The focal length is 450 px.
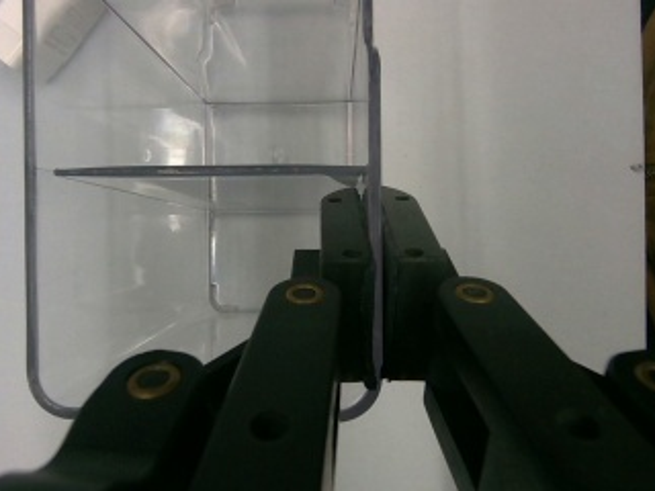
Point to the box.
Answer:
[197, 185]

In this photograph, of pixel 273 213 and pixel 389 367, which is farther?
pixel 273 213

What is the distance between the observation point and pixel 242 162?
7.07 inches

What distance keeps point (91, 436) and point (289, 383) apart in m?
0.02

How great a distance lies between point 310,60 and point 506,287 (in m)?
0.12

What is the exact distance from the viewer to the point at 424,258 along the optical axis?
81mm

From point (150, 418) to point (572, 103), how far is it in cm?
18.9

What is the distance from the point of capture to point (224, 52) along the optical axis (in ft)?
0.59

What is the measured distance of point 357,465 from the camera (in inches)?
6.99

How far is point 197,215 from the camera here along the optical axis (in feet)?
0.59

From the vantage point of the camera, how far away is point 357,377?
0.272 ft

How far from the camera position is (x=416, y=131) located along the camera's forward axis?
0.18 m

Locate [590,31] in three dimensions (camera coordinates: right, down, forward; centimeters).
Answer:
(10.7, -8.7, 17.7)

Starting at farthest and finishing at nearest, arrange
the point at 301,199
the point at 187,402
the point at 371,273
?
the point at 301,199, the point at 371,273, the point at 187,402

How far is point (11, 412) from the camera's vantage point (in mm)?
181

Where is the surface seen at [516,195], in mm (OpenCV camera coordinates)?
(76, -20, 177)

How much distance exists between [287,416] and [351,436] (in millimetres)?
136

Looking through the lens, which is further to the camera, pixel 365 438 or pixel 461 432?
pixel 365 438
